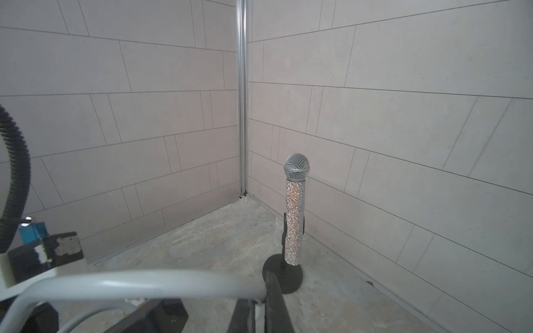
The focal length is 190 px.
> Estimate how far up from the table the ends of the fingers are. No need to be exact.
39 cm.
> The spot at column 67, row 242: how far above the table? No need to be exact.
35 cm.
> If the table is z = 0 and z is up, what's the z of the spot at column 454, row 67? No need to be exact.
49 cm.
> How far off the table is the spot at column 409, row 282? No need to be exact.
5 cm.
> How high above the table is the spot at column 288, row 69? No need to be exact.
49 cm.
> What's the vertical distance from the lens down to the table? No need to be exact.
48 cm.
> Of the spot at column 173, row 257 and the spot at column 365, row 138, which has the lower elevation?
The spot at column 173, row 257.
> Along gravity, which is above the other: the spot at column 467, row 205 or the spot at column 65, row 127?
The spot at column 65, row 127.
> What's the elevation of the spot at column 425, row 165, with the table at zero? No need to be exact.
33 cm.
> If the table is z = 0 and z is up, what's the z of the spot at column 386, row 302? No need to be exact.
0 cm.
